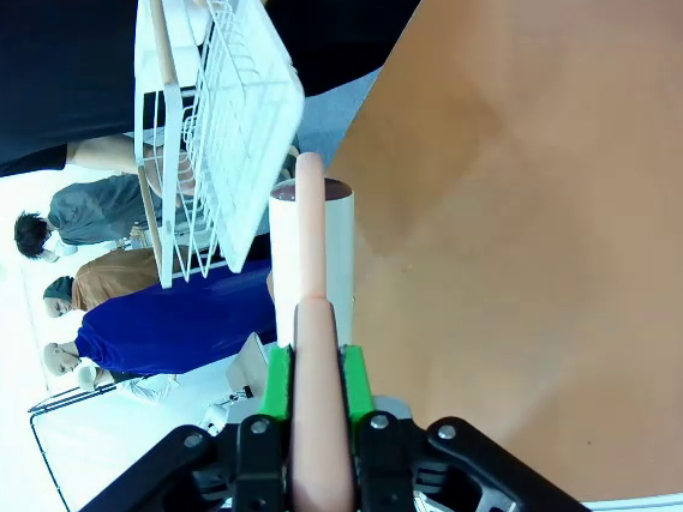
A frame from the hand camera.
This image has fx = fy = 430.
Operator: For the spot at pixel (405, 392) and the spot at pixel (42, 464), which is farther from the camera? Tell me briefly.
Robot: The spot at pixel (42, 464), I'd say.
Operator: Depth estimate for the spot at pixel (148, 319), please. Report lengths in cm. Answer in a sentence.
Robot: I'd say 190.9 centimeters.
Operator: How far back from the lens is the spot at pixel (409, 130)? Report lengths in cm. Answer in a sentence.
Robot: It's roughly 52.7 centimeters from the lens.
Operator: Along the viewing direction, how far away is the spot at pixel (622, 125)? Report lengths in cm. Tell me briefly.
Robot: Maybe 29.6 centimeters.
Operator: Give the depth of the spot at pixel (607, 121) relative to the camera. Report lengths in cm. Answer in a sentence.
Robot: It's 30.6 centimeters away.
